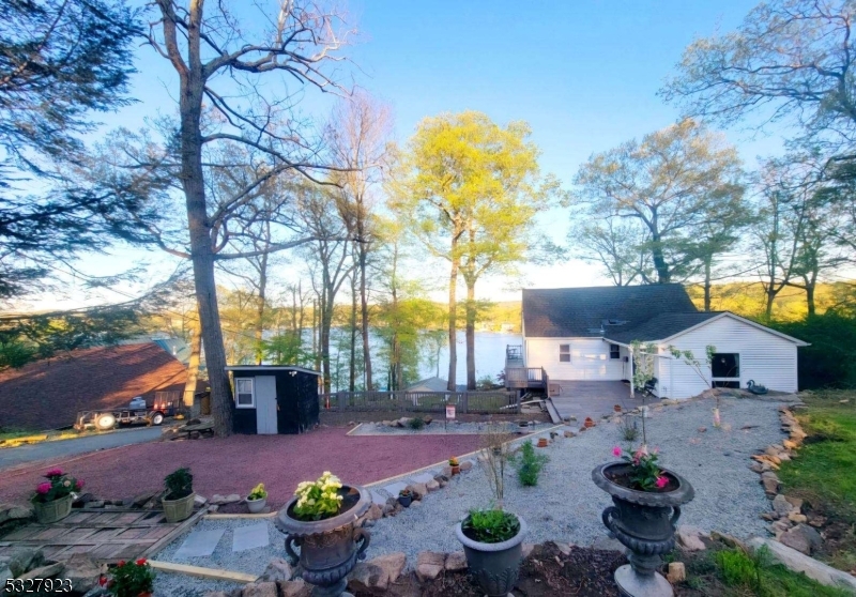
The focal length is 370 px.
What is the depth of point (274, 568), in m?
3.344
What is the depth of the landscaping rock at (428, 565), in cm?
317.2
